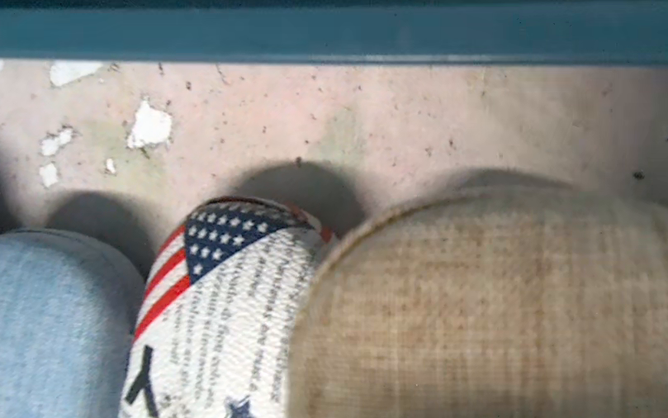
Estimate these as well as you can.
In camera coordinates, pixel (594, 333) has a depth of 5.9cm.
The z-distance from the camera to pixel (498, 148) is 14.8cm.
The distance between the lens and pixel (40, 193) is 22.4cm.
